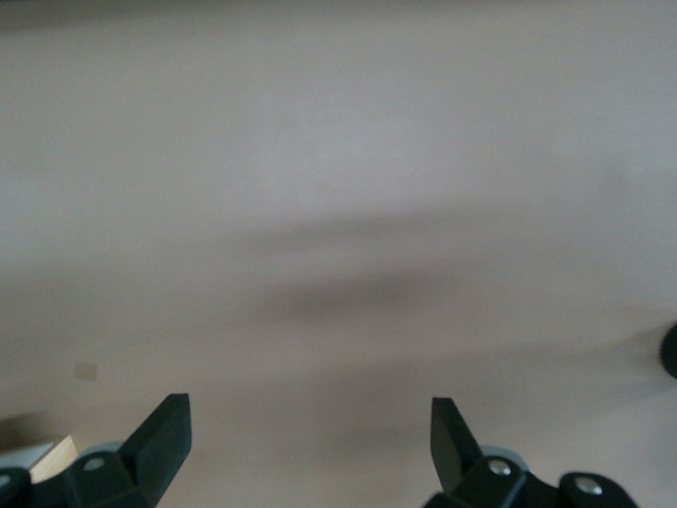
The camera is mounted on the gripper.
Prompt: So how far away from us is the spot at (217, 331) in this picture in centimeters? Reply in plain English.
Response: 53.6 cm, roughly.

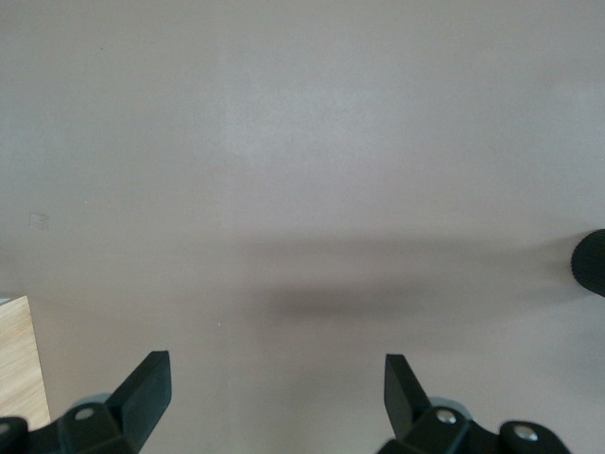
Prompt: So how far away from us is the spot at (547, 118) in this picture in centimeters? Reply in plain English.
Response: 49.0 cm, roughly.

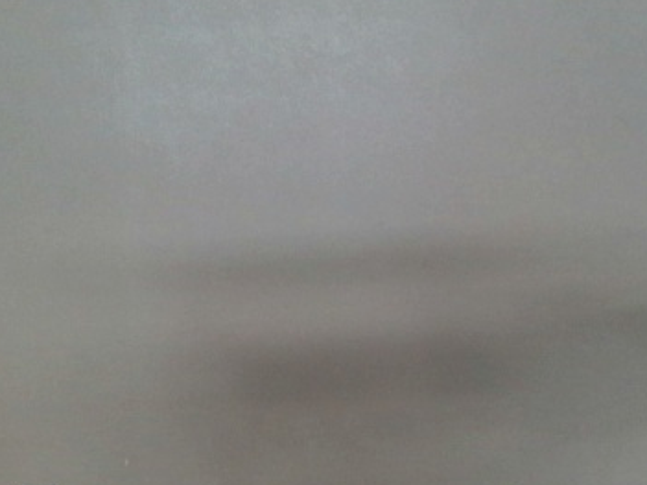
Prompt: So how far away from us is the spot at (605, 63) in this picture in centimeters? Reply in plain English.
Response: 52.6 cm, roughly.

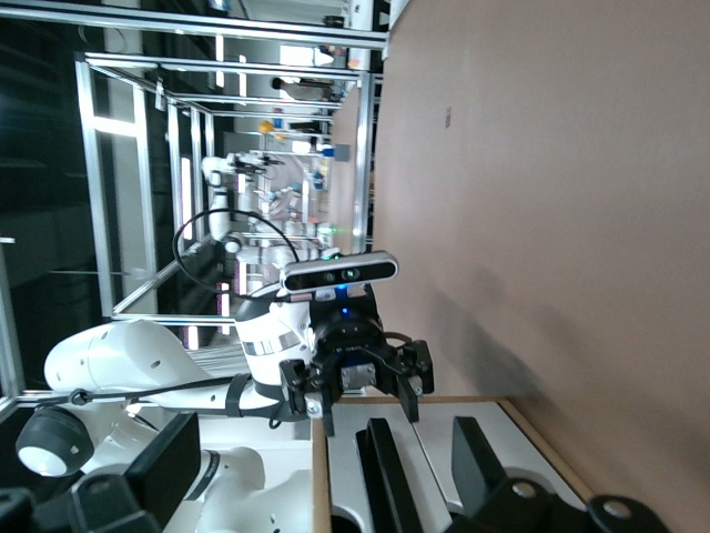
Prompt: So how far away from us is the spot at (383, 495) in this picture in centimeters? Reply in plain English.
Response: 28.6 cm, roughly.

